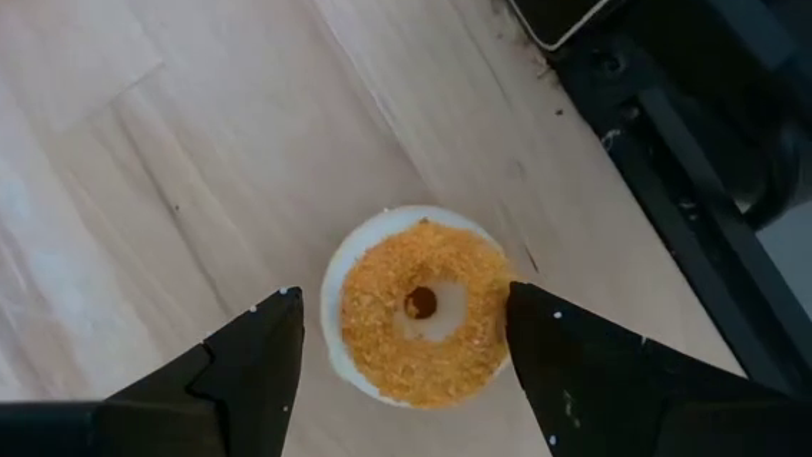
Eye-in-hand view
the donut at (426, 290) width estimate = 0.04 m
